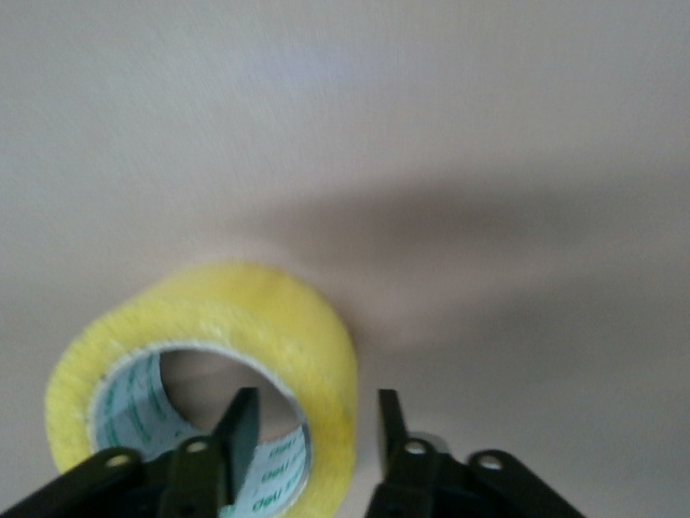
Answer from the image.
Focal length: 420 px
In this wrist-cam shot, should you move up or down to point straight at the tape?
up
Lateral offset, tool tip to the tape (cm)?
2.2 centimeters to the left
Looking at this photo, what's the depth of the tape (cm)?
around 12.9 centimeters
